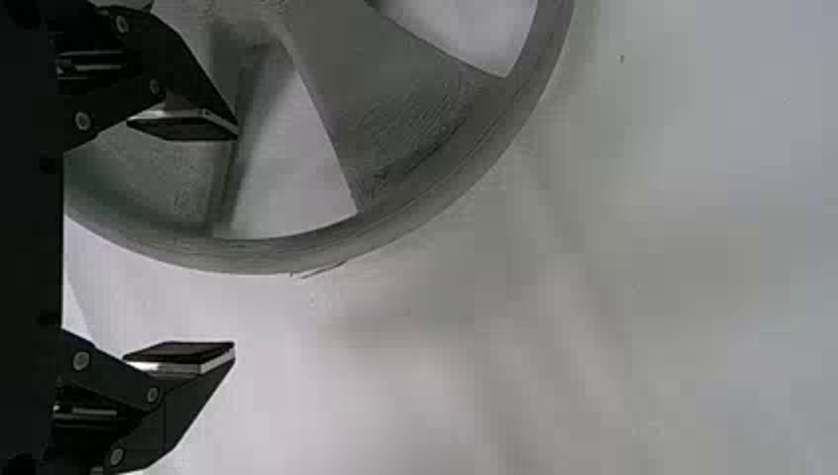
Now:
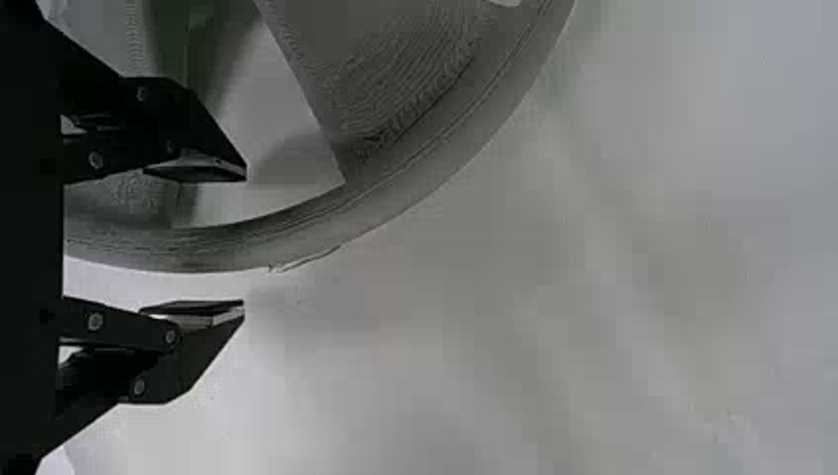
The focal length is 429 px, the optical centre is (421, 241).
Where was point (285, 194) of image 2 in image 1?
[308, 215]
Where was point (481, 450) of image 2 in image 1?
[457, 435]
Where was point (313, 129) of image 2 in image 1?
[334, 162]
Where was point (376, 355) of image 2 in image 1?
[376, 352]
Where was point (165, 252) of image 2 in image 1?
[215, 262]
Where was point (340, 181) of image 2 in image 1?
[353, 210]
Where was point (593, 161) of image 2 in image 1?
[566, 202]
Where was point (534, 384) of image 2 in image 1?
[504, 385]
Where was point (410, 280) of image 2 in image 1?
[407, 291]
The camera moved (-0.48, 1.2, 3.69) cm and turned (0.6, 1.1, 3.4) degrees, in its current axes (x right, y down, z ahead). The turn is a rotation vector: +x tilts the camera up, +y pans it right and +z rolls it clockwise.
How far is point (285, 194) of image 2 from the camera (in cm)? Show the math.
In image 1: (308, 215)
Lens distortion: small
Corrected for the turn = (308, 215) rotated by (-0.6, -1.1, -3.4) degrees = (298, 226)
Shift in y = 226 - 194 = 32 px
Pixels from centre = 226 - 241 = -15 px
Depth = (focal length * move down - pixels from centre * move ahead) / shift = (429 * 1.2 - (-15) * 3.69) / 32 = (514.8 - (-55.35)) / 32 = 570.15 / 32 = 17.8 cm
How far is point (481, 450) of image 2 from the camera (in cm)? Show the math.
In image 1: (457, 435)
Lens distortion: small
Corrected for the turn = (457, 435) rotated by (-0.6, -1.1, -3.4) degrees = (460, 438)
Shift in x = 460 - 481 = -21 px
Pixels from centre = 460 - 421 = 39 px
Depth = (focal length * move right - pixels from centre * move ahead) / shift = (429 * (-0.48) - 39 * 3.69) / (-21) = (-205.92 - 143.91) / (-21) = -349.83 / (-21) = 16.7 cm
